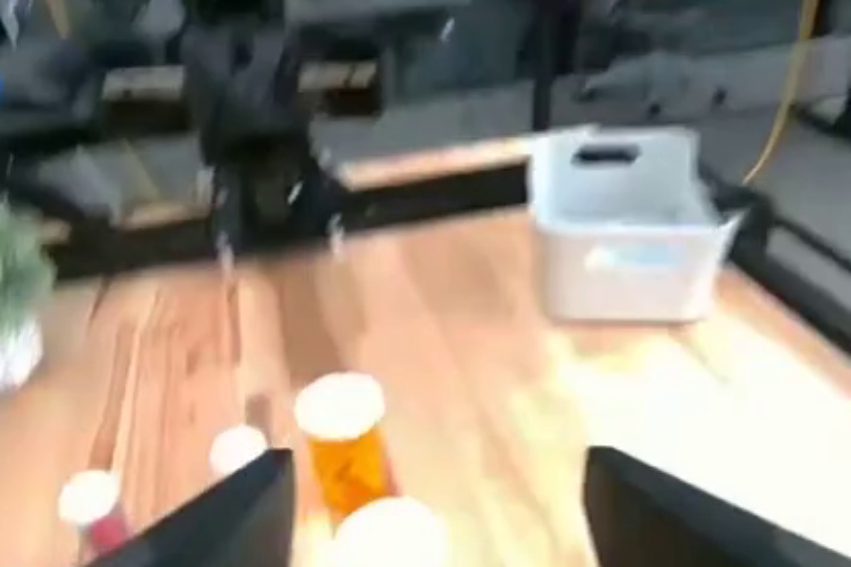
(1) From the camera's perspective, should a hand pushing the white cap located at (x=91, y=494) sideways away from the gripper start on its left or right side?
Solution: right
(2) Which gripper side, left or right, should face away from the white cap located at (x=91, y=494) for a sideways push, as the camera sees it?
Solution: right
